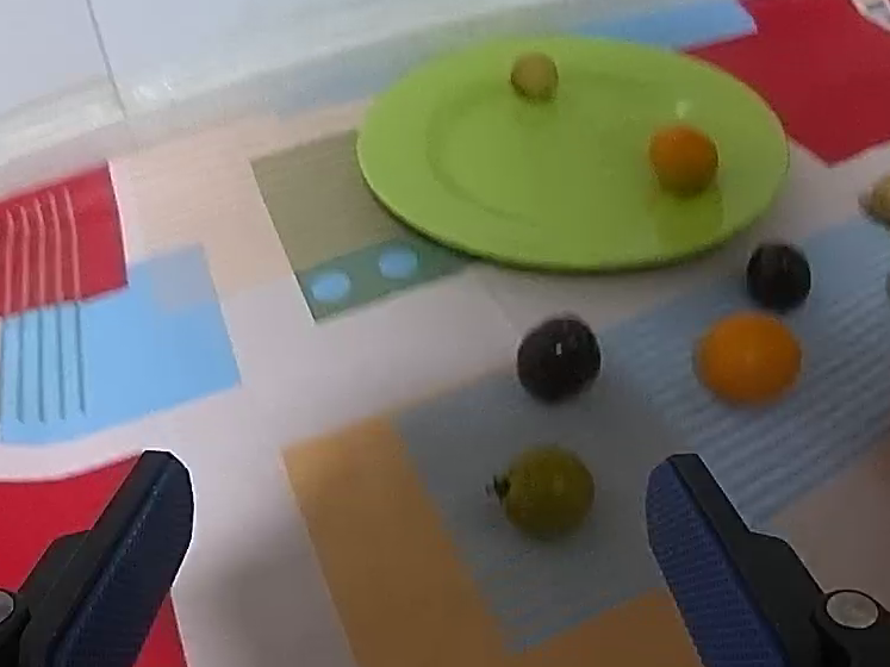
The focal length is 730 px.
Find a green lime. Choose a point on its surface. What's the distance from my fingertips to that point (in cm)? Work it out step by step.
Where the fingertips would meet: at (417, 460), depth ≈ 13.1 cm
Green lime: at (543, 492), depth ≈ 20.2 cm
Ahead = object depth − fingertip depth = 20.2 − 13.1 = 7.1 cm
Right of the fingertips ≈ 3.6 cm
Down from the fingertips ≈ 2.9 cm
Distance = √(ahead² + right² + down²) = √(7.1² + 3.6² + 2.9²) = 8.5 cm
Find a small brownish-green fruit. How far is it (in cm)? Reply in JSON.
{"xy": [536, 78], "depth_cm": 39.8}
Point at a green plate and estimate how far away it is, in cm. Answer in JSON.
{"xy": [510, 180], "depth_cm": 35.2}
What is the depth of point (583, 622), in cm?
18.9
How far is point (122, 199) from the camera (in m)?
0.371
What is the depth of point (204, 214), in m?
0.363
